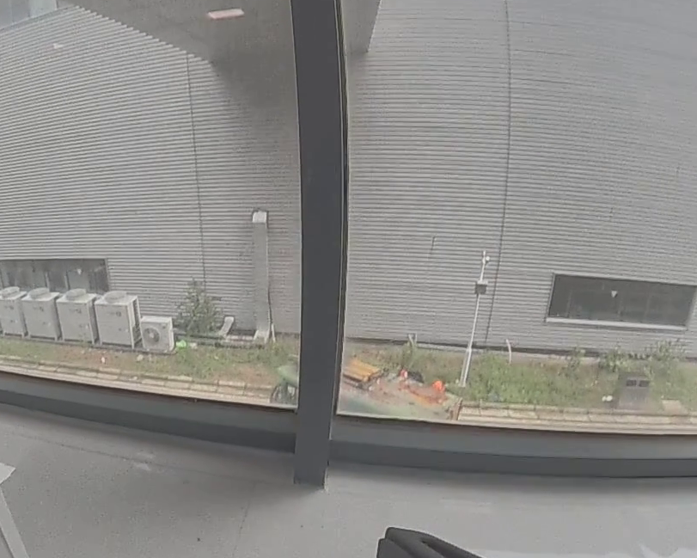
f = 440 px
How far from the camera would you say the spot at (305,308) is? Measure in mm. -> 721 mm
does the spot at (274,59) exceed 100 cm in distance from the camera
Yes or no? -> no
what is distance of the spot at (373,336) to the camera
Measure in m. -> 0.898 m
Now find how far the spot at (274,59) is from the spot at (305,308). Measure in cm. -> 43.1 cm
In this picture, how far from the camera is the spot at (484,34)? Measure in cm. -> 72.7 cm
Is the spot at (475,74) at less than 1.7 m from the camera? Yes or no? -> yes
